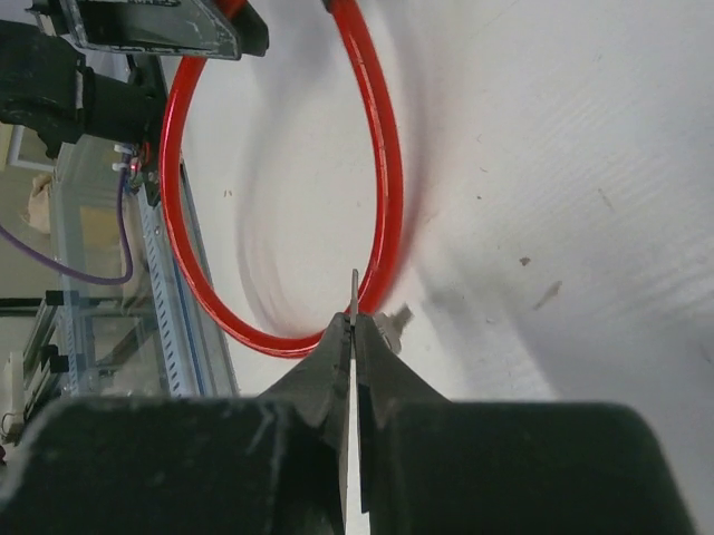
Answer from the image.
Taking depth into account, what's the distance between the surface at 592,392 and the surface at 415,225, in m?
0.105 m
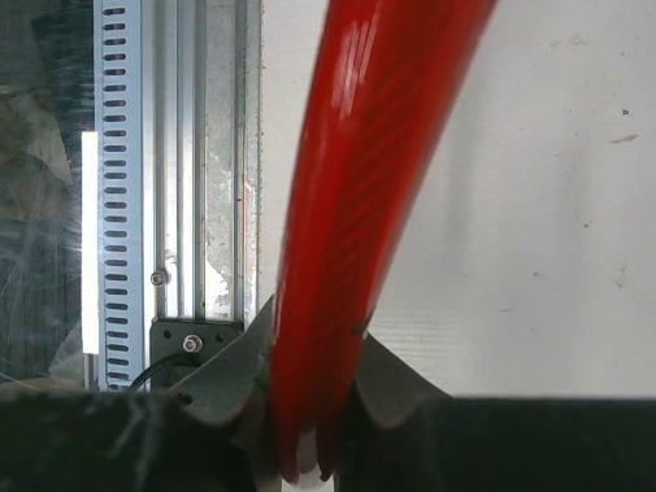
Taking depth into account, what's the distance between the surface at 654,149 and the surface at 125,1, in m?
0.369 m
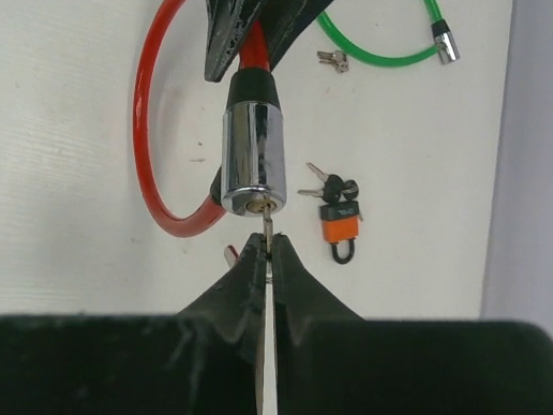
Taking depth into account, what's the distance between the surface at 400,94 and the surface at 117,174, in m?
0.367 m
